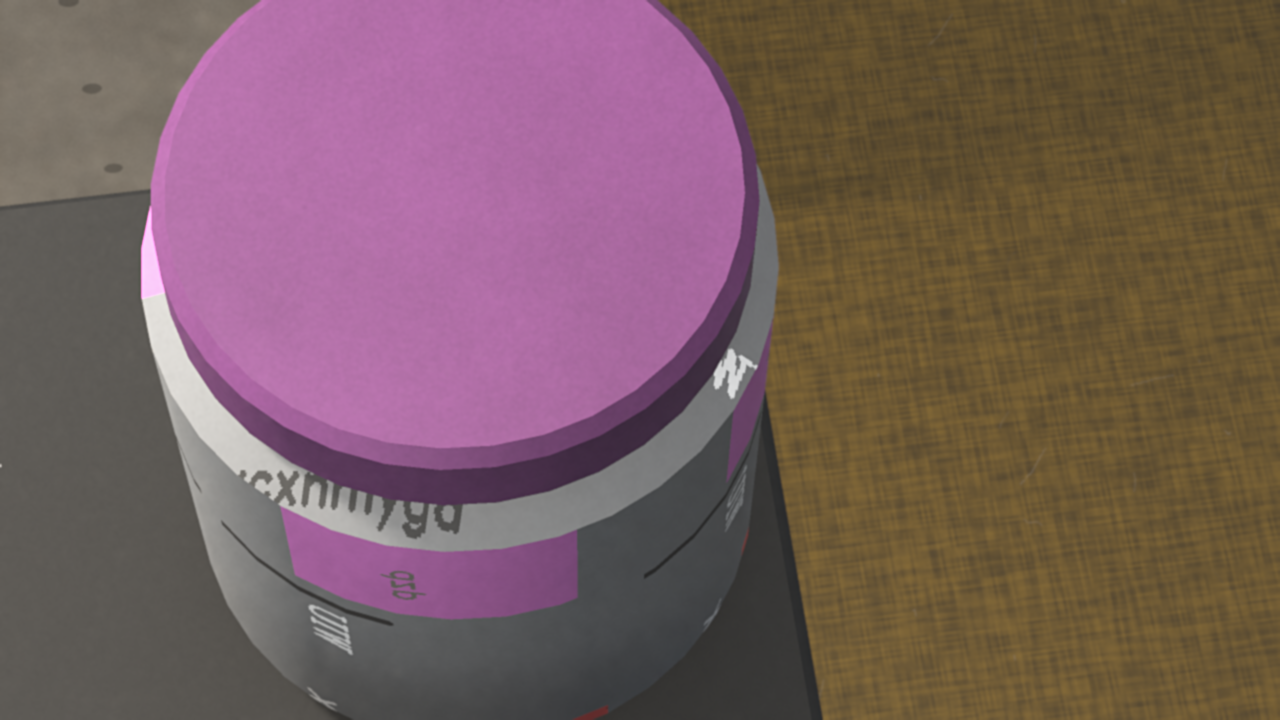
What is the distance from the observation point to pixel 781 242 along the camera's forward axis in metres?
1.268

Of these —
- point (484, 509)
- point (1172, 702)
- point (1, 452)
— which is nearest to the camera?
point (484, 509)

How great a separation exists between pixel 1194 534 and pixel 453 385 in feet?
2.795

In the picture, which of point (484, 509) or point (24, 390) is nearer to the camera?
point (484, 509)

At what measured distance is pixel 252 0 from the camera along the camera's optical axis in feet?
3.539

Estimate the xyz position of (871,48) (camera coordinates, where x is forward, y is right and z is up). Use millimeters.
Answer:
(1308, 94, 126)

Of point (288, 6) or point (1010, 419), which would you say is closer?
point (288, 6)

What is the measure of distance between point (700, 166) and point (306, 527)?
69mm

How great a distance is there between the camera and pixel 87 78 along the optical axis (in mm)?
1108

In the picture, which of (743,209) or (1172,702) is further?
(1172,702)

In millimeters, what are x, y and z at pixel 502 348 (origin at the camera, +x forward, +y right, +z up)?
(401, -17, 1)

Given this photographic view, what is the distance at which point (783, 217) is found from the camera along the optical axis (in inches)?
50.13

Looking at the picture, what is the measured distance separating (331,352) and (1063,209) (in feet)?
2.959

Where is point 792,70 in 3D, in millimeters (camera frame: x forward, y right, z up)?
(1303, 62, 117)

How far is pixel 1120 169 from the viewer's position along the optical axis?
128.5 centimetres

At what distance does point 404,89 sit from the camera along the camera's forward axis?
0.417m

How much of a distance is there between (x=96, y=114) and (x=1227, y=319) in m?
0.444

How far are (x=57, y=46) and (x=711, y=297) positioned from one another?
28.31 inches

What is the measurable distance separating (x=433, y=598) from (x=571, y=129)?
6.5 cm

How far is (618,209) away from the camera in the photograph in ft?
1.346

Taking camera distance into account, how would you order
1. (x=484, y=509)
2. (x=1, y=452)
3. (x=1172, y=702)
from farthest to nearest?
(x=1172, y=702) > (x=1, y=452) > (x=484, y=509)

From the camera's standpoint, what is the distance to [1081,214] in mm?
1276

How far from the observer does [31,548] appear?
497 millimetres
